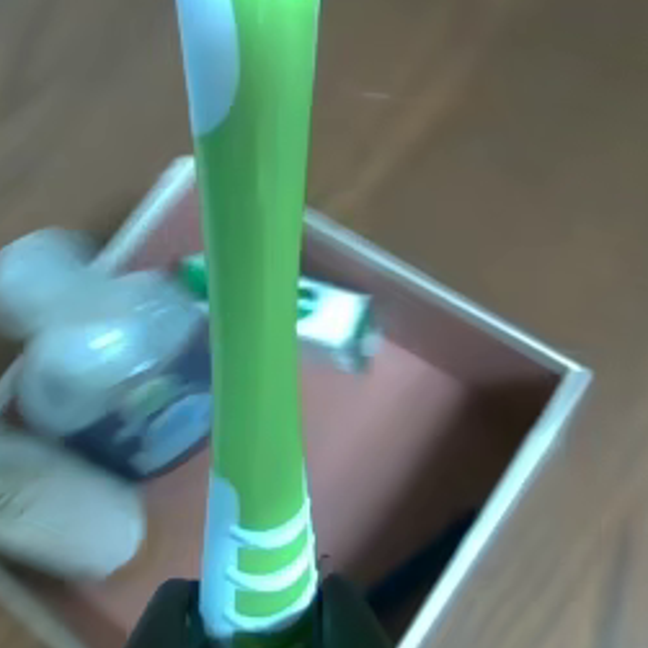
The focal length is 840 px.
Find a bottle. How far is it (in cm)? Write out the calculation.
Pixel: (112, 385)
Edges: (54, 436), (136, 272)
Span in pixels = √((136 − 54)² + (436 − 272)²) = 183 px
Actual span ≈ 7.2 cm
Depth = focal length × actual span / span in pixels = 840 × 7.2 / 183 = 33.0 cm
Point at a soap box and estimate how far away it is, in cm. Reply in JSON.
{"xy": [432, 429], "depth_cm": 39.3}
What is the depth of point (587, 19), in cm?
46.0
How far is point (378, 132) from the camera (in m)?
0.464
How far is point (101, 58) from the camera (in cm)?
53.4
